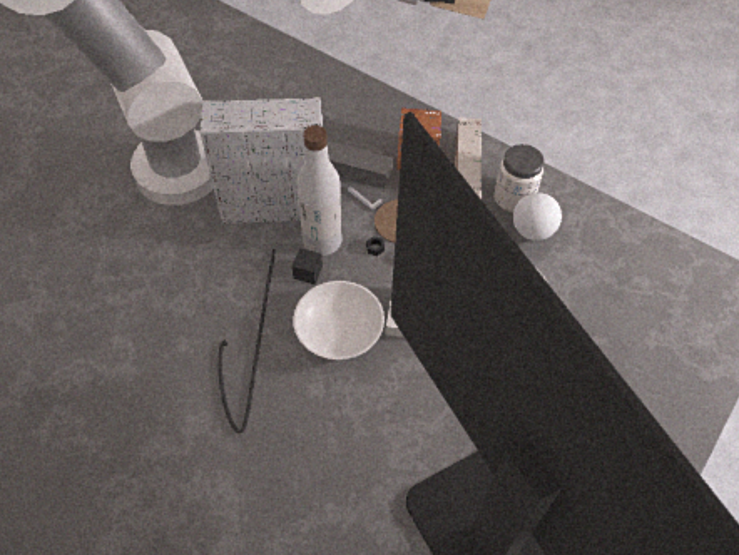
- The monitor near [575, 475] nearer to the lens than the ball near [537, 216]?
Options: No | Yes
- Yes
- Distance of the box near [256, 156] from the lens?
Options: 43.1 inches | 7.8 inches | 13.8 inches | 24.4 inches
- 43.1 inches
- In three-dimensional space, how far apart are the box near [256, 156] and point [505, 191]?
Options: 15.1 inches | 10.8 inches
- 15.1 inches
- the depth at the jar near [519, 176]?
Options: 11.0 inches | 93.5 inches | 22.5 inches | 45.8 inches
- 45.8 inches
